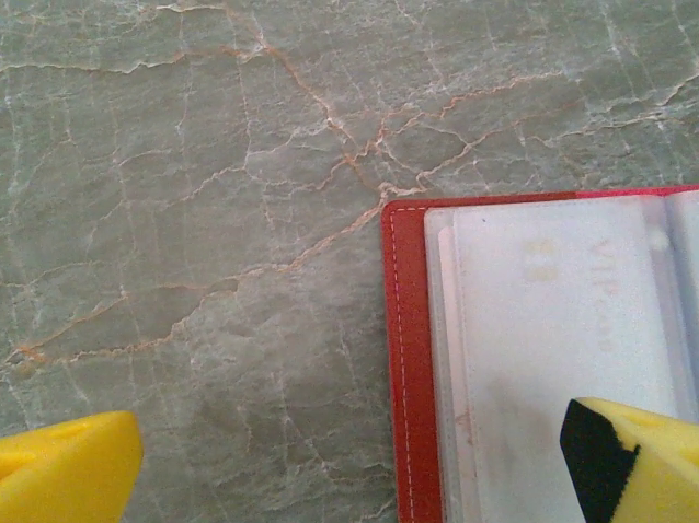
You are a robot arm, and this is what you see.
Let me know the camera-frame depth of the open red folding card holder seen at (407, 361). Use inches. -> 5.0
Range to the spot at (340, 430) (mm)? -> 127
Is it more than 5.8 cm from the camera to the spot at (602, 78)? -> Yes.
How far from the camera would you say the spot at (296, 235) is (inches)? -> 5.3
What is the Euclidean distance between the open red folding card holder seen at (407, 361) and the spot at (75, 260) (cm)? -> 11.1
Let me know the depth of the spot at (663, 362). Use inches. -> 4.9
